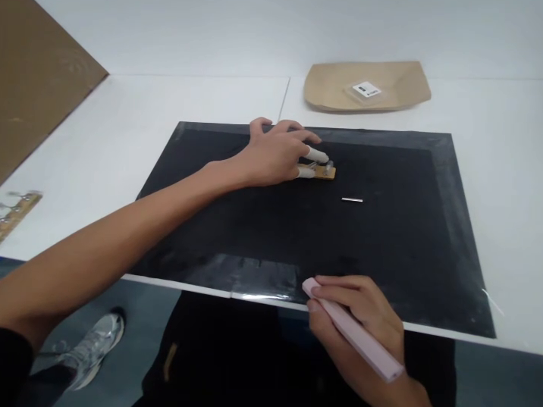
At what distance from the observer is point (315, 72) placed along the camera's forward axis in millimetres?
374

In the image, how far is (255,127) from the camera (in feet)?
0.914

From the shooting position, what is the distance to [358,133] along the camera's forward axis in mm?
363

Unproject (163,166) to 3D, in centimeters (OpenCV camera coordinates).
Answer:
(-17.7, -8.2, 37.7)

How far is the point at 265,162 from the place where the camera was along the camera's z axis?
243mm

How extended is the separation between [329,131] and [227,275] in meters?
0.309

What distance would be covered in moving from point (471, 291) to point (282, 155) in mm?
278

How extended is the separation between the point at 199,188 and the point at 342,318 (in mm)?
198

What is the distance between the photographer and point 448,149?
0.337 meters

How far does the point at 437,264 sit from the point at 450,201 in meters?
0.106

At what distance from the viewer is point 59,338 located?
90.4cm

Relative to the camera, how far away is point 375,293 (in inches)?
9.48

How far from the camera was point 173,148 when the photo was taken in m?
0.386

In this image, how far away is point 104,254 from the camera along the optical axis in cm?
20.5

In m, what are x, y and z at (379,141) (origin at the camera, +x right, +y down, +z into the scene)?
(0.165, -0.127, 0.355)

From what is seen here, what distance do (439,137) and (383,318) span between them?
32.3 centimetres

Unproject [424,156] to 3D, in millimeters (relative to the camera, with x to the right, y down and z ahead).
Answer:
(220, -92, 339)
